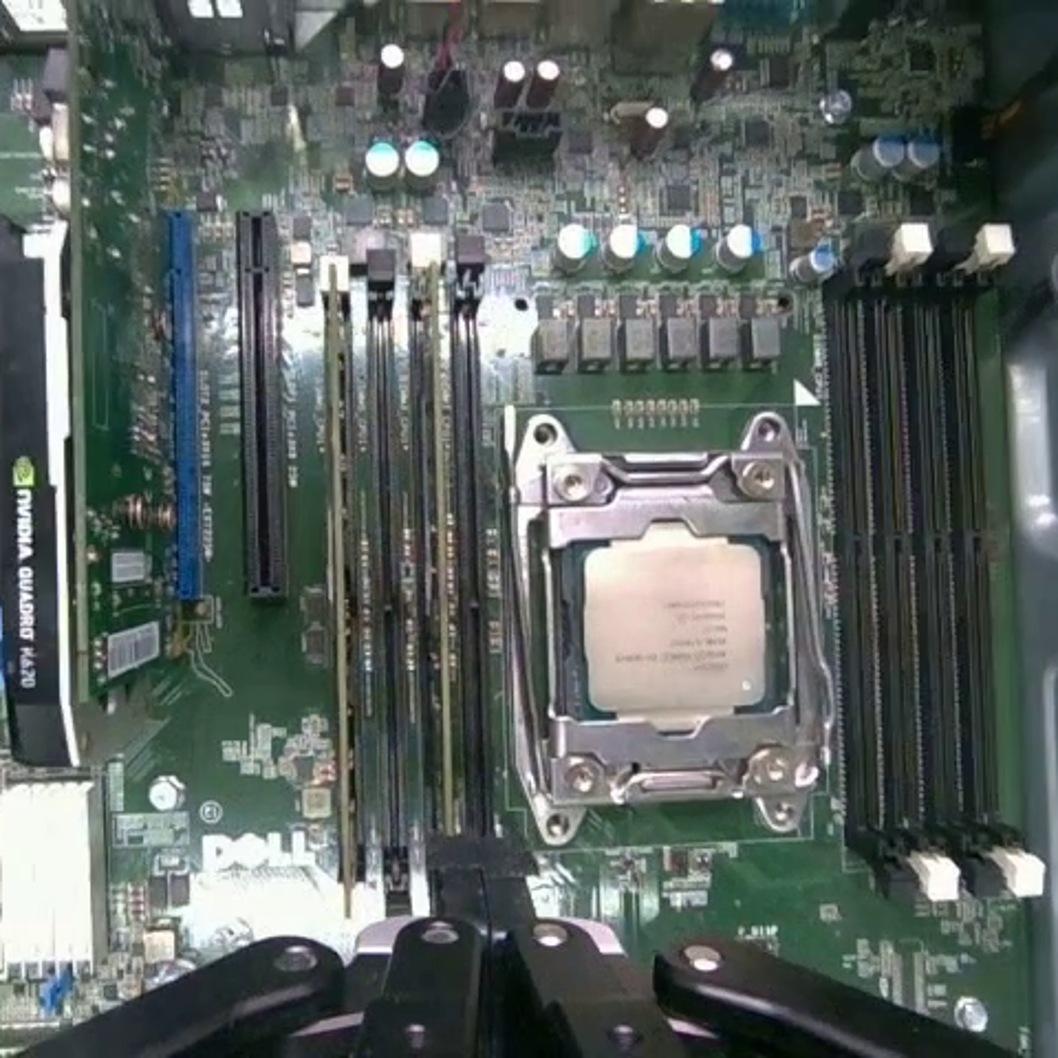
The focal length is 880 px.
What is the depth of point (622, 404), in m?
0.214
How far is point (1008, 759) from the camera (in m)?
0.215
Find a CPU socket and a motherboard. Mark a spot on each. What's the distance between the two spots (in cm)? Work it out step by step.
CPU socket: at (668, 666), depth ≈ 20.6 cm
Motherboard: at (309, 452), depth ≈ 21.0 cm
Difference across the image ≈ 9.9 cm
Depth difference = 21.0 − 20.6 = 0.4 cm
Straight-line distance = √(difference across the image² + depth difference²) = √(9.9² + 0.4²) = 9.9 cm
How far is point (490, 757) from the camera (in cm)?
20.9
